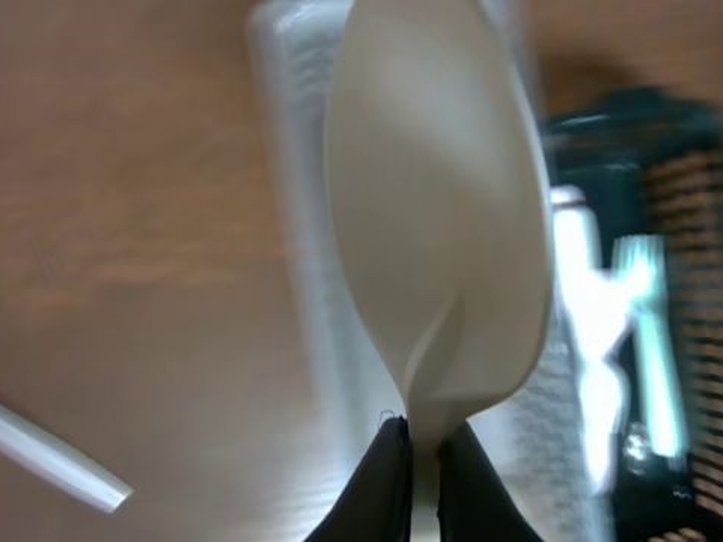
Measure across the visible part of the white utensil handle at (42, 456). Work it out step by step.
Real size ≈ 2.3 cm
Endpoints: (33, 472), (54, 437)
Size in the image = √((54 - 33)² + (472 - 437)²) = 41 px
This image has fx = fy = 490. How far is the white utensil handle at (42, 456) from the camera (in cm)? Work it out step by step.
Depth = focal length · real size / size in the image = 490 · 2.3 / 41 = 27.5 cm
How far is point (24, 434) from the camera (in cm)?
28.3
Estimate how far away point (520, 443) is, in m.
0.33
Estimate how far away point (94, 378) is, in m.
0.29
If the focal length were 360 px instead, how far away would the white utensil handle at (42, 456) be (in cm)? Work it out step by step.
Depth = focal length · real size / size in the image = 360 · 2.3 / 41 = 20.2 cm
